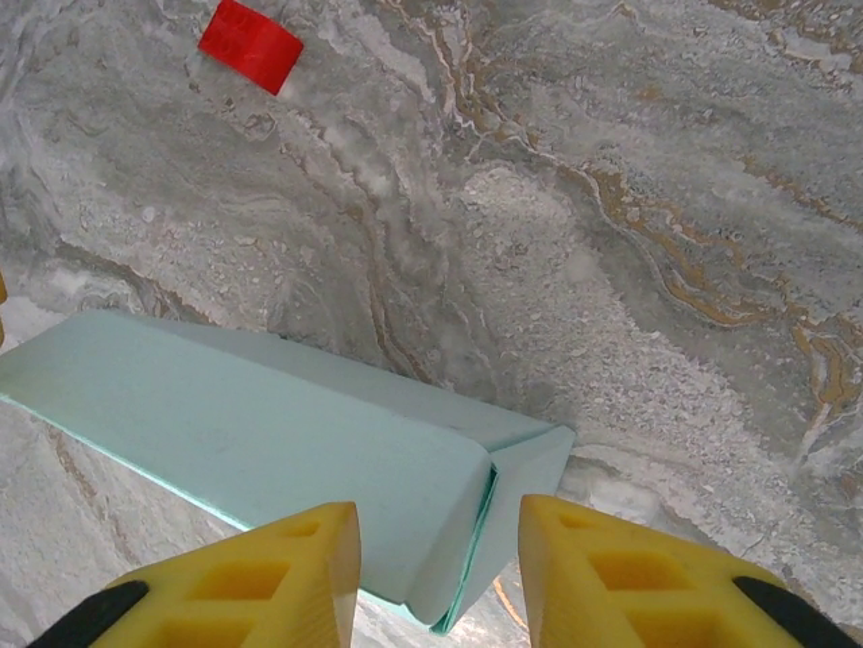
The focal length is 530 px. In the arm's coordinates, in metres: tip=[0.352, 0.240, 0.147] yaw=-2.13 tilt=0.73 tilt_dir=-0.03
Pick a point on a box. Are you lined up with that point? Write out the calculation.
Box: pixel (270, 432)
Where the gripper would land if lowered straight down: (484, 502)
Gap right in the image ≈ -0.053 m
Gap up in the image ≈ 0.015 m
Image right, in the arm's axes = (cos(yaw), sin(yaw)) = (cos(-2.13), sin(-2.13)) = (-0.531, -0.848)
Image up, in the arm's axes = (-sin(yaw), cos(yaw)) = (0.848, -0.531)
Move = gap right · image right + gap up · image up = -0.053 · (-0.531, -0.848) + 0.015 · (0.848, -0.531) = (0.041, 0.037) m
New position = tip + move = (0.352, 0.240) + (0.041, 0.037) = (0.393, 0.277) m
Length of the move = √(0.041² + 0.037²) = 0.055 m
Lined up (within 0.02 m)? 0.055 ≥ 0.02, so no
